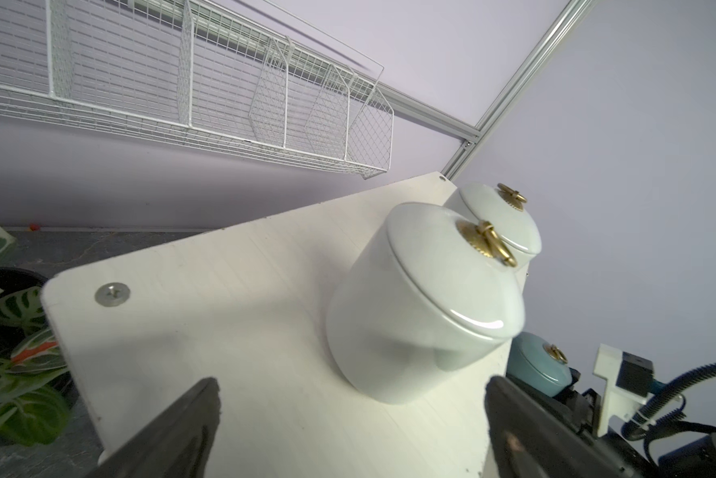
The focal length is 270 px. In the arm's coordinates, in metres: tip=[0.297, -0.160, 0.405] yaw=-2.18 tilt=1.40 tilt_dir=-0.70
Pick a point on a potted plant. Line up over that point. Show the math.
Potted plant: at (24, 397)
Going straight down, the gripper lands at: (302, 437)
Gap right in the picture ~ -0.144 m
Gap up in the picture ~ 0.032 m
Picture right, in the arm's axes = (cos(yaw), sin(yaw)) = (cos(-2.18), sin(-2.18)) = (-0.572, -0.820)
Picture up, in the arm's axes = (-sin(yaw), cos(yaw)) = (0.820, -0.572)
Move = gap right * picture right + gap up * picture up = -0.144 * (-0.572, -0.820) + 0.032 * (0.820, -0.572) = (0.109, 0.100) m
New position = tip + move = (0.297, -0.160) + (0.109, 0.100) = (0.406, -0.060) m
Distance to move = sqrt(0.109**2 + 0.100**2) = 0.148 m
Lined up already (within 0.02 m)? 0.148 >= 0.02, so no
